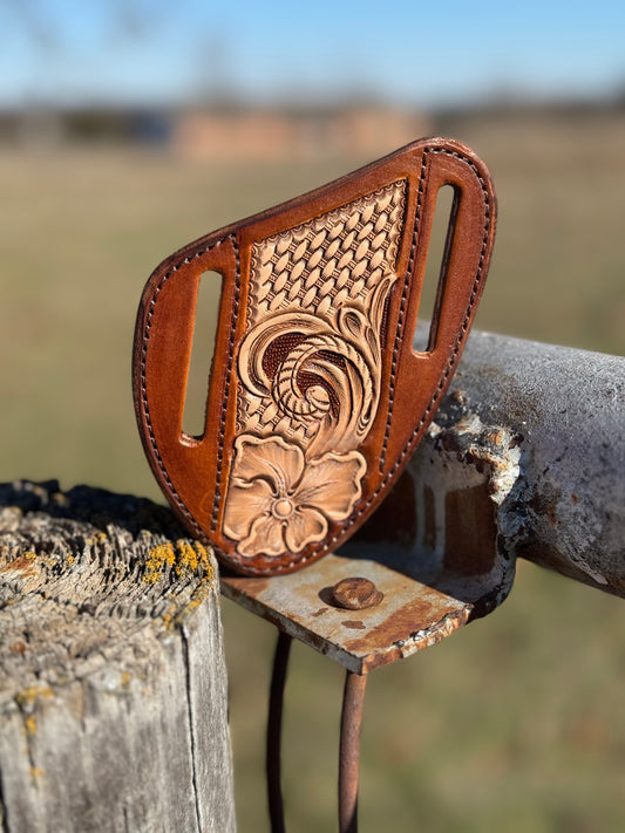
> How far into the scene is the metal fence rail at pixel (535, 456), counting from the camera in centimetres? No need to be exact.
I'd say 29 cm.
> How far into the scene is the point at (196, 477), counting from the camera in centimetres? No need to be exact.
I'd say 29 cm.
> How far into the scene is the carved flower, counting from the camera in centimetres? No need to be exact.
I'd say 31 cm.
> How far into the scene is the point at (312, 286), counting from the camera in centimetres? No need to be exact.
I'd say 29 cm.
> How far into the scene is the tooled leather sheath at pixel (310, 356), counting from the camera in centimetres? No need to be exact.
I'd say 30 cm.
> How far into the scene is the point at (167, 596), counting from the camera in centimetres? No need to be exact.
I'd say 27 cm.
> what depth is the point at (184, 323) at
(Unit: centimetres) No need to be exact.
28 cm or so.
